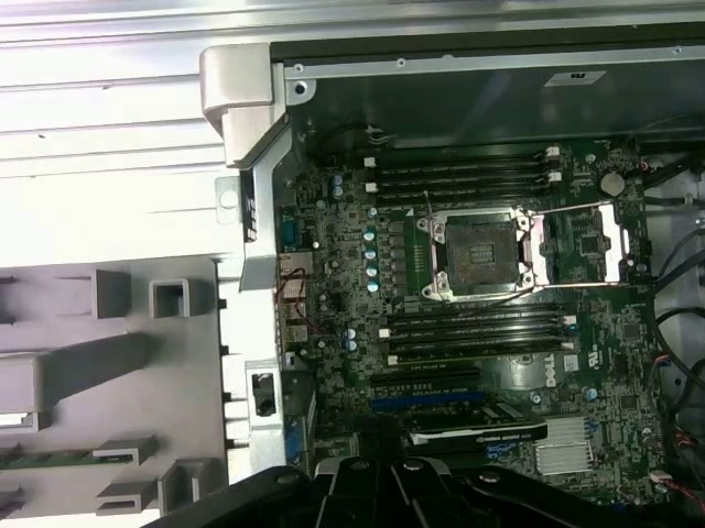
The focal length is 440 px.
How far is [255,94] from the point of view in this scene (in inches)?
8.19

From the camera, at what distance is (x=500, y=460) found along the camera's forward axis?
0.353 meters

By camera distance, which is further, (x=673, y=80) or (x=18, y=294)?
(x=18, y=294)

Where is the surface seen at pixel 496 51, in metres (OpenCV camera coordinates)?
(0.071, -0.107, 0.212)

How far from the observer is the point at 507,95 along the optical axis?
0.260m

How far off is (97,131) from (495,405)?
0.400m

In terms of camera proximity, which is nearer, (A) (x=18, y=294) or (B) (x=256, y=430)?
(B) (x=256, y=430)

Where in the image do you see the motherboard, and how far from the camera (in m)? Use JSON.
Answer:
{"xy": [342, 275], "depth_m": 0.356}

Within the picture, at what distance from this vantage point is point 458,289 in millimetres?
357

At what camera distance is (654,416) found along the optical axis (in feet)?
1.172

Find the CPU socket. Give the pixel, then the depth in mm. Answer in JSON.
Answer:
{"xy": [479, 253], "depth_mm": 357}

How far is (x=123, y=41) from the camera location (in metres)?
0.379

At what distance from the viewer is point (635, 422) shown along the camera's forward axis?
0.357 metres

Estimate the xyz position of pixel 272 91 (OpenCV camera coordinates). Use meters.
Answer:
(-0.039, -0.086, 0.210)

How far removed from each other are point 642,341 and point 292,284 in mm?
293

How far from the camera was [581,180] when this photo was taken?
364 millimetres

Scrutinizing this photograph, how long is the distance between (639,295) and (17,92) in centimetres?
56.1

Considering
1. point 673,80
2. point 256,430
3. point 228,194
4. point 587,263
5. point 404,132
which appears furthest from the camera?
point 587,263

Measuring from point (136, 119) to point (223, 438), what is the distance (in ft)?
0.934
